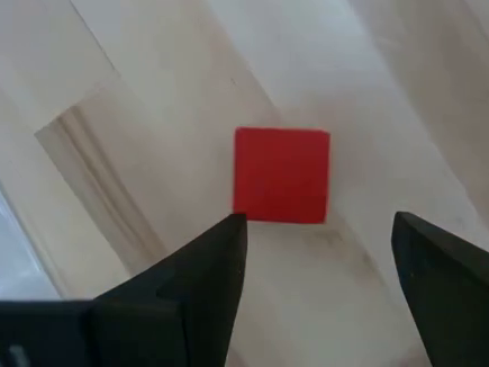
[request] Could you tell me how far to the left or right the small red cube is from the fingers? Tell me briefly.
[reply] Best guess: 1.2 cm to the left.
[request] How much distance separates the camera from the small red cube? Answer in a sentence.
[reply] It's roughly 11.1 cm from the lens.
[request] Along the gripper frame's vertical axis, how far is the small red cube from where the gripper points? Tell me briefly.
[reply] 1.4 cm up.
